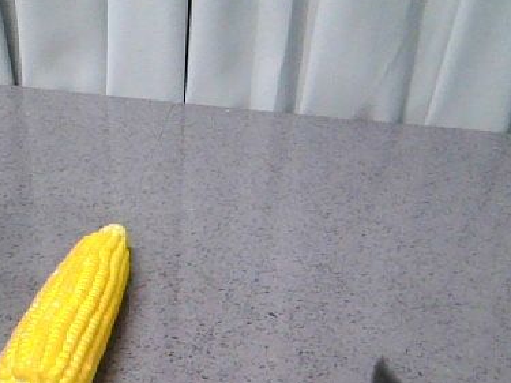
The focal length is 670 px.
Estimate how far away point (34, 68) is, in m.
0.769
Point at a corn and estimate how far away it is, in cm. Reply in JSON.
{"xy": [51, 357], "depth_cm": 34.9}
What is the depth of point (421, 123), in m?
0.744
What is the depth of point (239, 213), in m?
0.569
